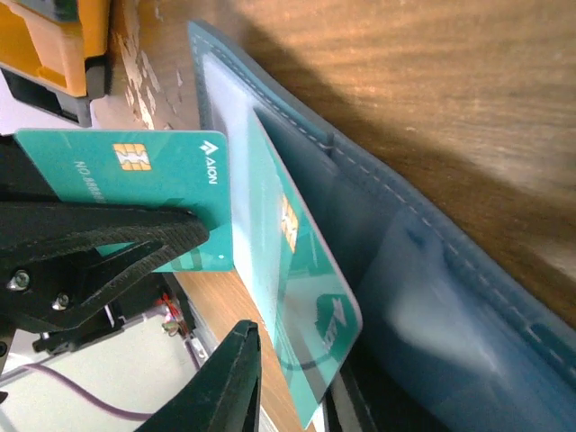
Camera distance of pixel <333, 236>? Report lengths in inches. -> 3.0 in.
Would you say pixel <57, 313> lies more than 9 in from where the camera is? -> No.
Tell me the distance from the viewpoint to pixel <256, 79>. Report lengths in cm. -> 7.9 cm.
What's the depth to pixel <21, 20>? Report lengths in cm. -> 23.6 cm.
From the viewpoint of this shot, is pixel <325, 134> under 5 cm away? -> No.
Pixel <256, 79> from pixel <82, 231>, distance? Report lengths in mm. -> 74 mm.
